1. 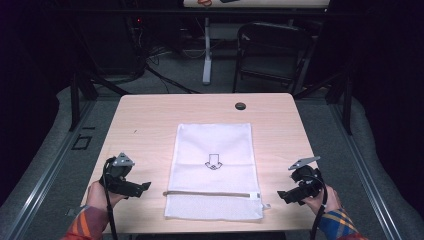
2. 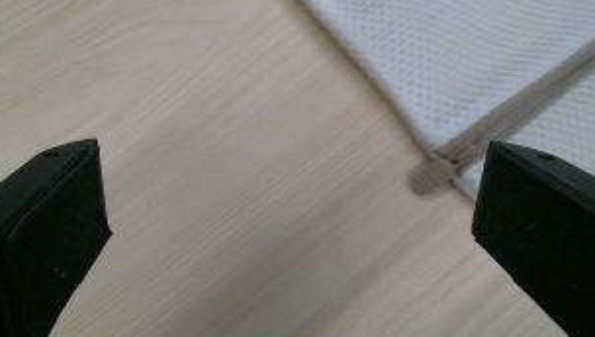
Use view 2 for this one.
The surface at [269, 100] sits 0.19 meters from the camera.
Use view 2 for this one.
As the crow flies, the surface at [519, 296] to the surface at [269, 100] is 0.13 meters.
